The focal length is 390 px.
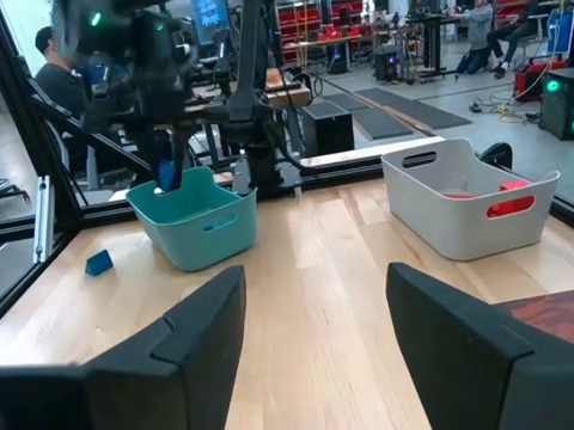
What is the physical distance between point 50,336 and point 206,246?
198 mm

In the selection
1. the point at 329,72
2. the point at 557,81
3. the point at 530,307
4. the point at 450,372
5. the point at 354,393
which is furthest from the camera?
the point at 329,72

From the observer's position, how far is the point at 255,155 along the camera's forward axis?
26.69 inches

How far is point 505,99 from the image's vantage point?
4.13 meters

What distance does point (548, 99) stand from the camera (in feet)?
10.38

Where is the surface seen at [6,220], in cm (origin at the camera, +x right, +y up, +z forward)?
(-54.0, -1.0, 73.6)

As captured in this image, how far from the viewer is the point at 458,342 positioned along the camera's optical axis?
0.235 ft

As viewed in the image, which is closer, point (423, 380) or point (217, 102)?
point (423, 380)

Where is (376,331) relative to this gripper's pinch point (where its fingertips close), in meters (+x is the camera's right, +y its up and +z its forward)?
(0.073, -0.091, 0.252)

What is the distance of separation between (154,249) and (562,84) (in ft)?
11.37

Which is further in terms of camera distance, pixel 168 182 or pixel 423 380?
pixel 168 182

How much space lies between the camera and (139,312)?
445mm

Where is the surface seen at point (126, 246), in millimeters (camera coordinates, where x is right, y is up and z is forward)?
(-252, -50, 605)

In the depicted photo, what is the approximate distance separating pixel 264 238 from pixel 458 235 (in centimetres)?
25.8

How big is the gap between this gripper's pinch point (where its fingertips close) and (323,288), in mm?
332

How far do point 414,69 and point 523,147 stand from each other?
2671mm

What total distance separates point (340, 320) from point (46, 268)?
0.47 meters

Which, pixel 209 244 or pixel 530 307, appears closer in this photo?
pixel 530 307

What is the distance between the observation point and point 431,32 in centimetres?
501.1

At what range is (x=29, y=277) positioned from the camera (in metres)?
0.55

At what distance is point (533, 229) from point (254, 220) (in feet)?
1.10

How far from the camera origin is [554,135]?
10.118ft

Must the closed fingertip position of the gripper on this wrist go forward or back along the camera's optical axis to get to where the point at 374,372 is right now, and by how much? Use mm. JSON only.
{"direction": "forward", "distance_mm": 211}

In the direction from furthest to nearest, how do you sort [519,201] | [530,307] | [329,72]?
[329,72], [519,201], [530,307]

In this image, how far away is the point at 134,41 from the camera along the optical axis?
0.42 metres

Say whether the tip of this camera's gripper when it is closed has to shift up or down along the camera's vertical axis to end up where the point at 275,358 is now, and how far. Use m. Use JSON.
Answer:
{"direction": "down", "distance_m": 0.113}

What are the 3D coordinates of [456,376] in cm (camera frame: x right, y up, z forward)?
(3.2, -3.0, 7.3)
